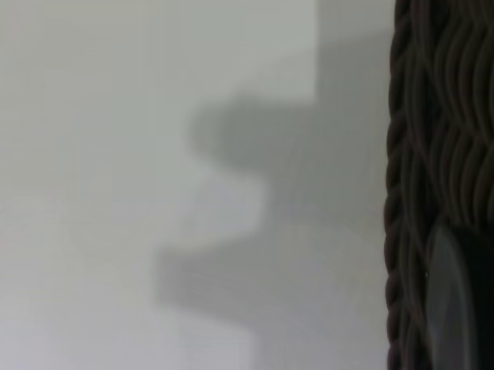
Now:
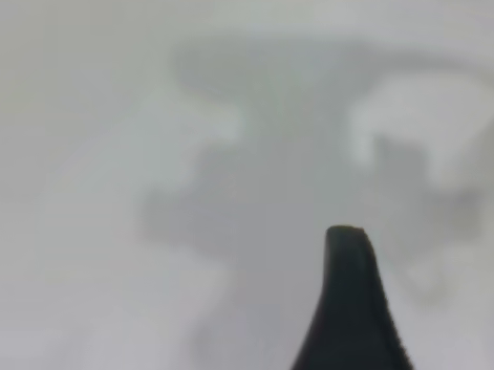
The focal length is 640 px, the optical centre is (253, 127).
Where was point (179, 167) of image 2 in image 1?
[149, 308]
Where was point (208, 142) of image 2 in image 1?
[170, 272]
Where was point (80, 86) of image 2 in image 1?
[24, 259]
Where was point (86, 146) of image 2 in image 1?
[49, 318]
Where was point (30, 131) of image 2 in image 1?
out of view
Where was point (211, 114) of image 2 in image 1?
[164, 243]
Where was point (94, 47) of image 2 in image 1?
[27, 215]
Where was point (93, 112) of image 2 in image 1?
[46, 281]
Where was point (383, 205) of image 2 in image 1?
[368, 280]
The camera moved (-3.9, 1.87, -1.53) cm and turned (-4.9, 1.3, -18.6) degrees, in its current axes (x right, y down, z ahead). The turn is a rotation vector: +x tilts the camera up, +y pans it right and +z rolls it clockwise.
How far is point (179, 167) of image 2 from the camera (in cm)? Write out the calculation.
Match in image 1: (149, 308)
Lens distortion: small
With the camera's turn undone = (149, 308) rotated by (4.9, -1.3, 18.6) degrees = (93, 208)
Shift in x = 93 - 179 = -86 px
Pixels from centre = 93 - 253 = -160 px
Depth = (focal length * move right - pixels from centre * move ahead) / shift = (640 * (-3.9) - (-160) * (-1.53)) / (-86) = (-2496 - 244.8) / (-86) = -2740.8 / (-86) = 31.9 cm
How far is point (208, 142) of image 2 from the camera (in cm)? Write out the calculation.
Match in image 1: (170, 272)
Lens distortion: small
With the camera's turn undone = (170, 272) rotated by (4.9, -1.3, 18.6) degrees = (124, 181)
Shift in x = 124 - 208 = -84 px
Pixels from centre = 124 - 253 = -129 px
Depth = (focal length * move right - pixels from centre * move ahead) / shift = (640 * (-3.9) - (-129) * (-1.53)) / (-84) = (-2496 - 197.37) / (-84) = -2693.37 / (-84) = 32.1 cm
